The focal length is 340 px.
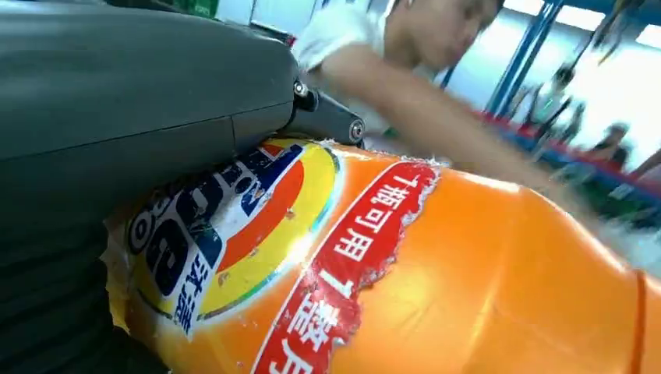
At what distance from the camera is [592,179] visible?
73.39 inches
